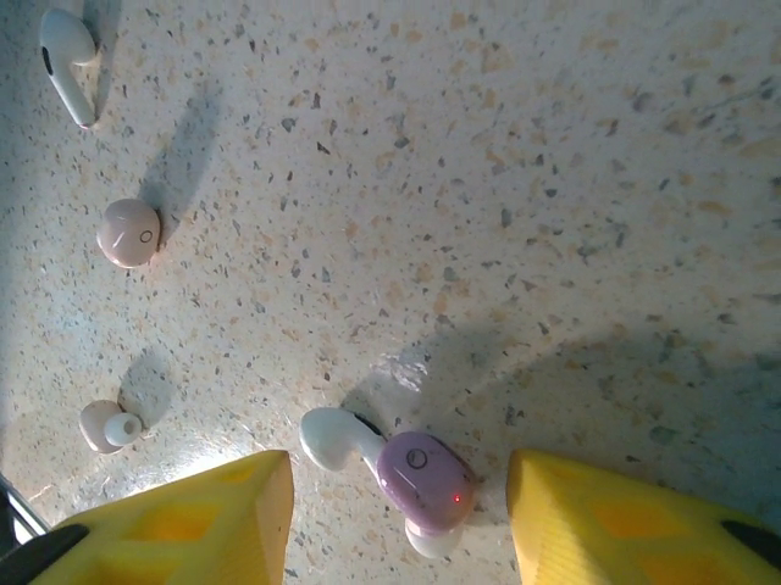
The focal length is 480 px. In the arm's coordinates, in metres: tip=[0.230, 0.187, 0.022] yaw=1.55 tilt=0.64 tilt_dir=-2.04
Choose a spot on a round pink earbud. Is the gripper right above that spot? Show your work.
Round pink earbud: pixel (128, 233)
Going straight down, the gripper lands at: (416, 460)
Offset right in the image ~ -0.096 m
Offset up in the image ~ 0.045 m
Image right, in the arm's axes = (cos(yaw), sin(yaw)) = (cos(1.55), sin(1.55)) = (0.021, 1.000)
Image up, in the arm's axes = (-sin(yaw), cos(yaw)) = (-1.000, 0.021)
Move = offset right * image right + offset up * image up = -0.096 * (0.021, 1.000) + 0.045 * (-1.000, 0.021) = (-0.047, -0.095) m
Target = tip + move = (0.230, 0.187) + (-0.047, -0.095) = (0.183, 0.092) m
Distance to move = sqrt((-0.047)**2 + (-0.095)**2) = 0.106 m
Lined up (within 0.02 m)? 0.106 >= 0.02, so no
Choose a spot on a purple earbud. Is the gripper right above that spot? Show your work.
Purple earbud: pixel (426, 479)
Going straight down, the gripper lands at: (416, 460)
Offset right in the image ~ 0.003 m
Offset up in the image ~ -0.003 m
Image right, in the arm's axes = (cos(yaw), sin(yaw)) = (cos(1.55), sin(1.55)) = (0.021, 1.000)
Image up, in the arm's axes = (-sin(yaw), cos(yaw)) = (-1.000, 0.021)
Move = offset right * image right + offset up * image up = 0.003 * (0.021, 1.000) + (-0.003) * (-1.000, 0.021) = (0.003, 0.003) m
Target = tip + move = (0.230, 0.187) + (0.003, 0.003) = (0.233, 0.190) m
Distance to move = sqrt(0.003**2 + 0.003**2) = 0.004 m
Lined up (within 0.02 m)? 0.004 < 0.02, so yes
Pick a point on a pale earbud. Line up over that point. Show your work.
Pale earbud: pixel (107, 427)
Going straight down, the gripper lands at: (416, 460)
Offset right in the image ~ -0.132 m
Offset up in the image ~ -0.028 m (as if seen from straight overhead; perspective puts the point's pixel above the landing spot)
Image right, in the arm's axes = (cos(yaw), sin(yaw)) = (cos(1.55), sin(1.55)) = (0.021, 1.000)
Image up, in the arm's axes = (-sin(yaw), cos(yaw)) = (-1.000, 0.021)
Move = offset right * image right + offset up * image up = -0.132 * (0.021, 1.000) + (-0.028) * (-1.000, 0.021) = (0.025, -0.133) m
Target = tip + move = (0.230, 0.187) + (0.025, -0.133) = (0.255, 0.054) m
Distance to move = sqrt(0.025**2 + (-0.133)**2) = 0.135 m
Lined up already (within 0.02 m)? 0.135 >= 0.02, so no
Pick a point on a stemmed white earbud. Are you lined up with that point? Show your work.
Stemmed white earbud: pixel (67, 50)
Going straight down, the gripper lands at: (416, 460)
Offset right in the image ~ -0.119 m
Offset up in the image ~ 0.099 m
Image right, in the arm's axes = (cos(yaw), sin(yaw)) = (cos(1.55), sin(1.55)) = (0.021, 1.000)
Image up, in the arm's axes = (-sin(yaw), cos(yaw)) = (-1.000, 0.021)
Move = offset right * image right + offset up * image up = -0.119 * (0.021, 1.000) + 0.099 * (-1.000, 0.021) = (-0.101, -0.117) m
Target = tip + move = (0.230, 0.187) + (-0.101, -0.117) = (0.129, 0.070) m
Distance to move = sqrt((-0.101)**2 + (-0.117)**2) = 0.155 m
Lined up (within 0.02 m)? 0.155 >= 0.02, so no
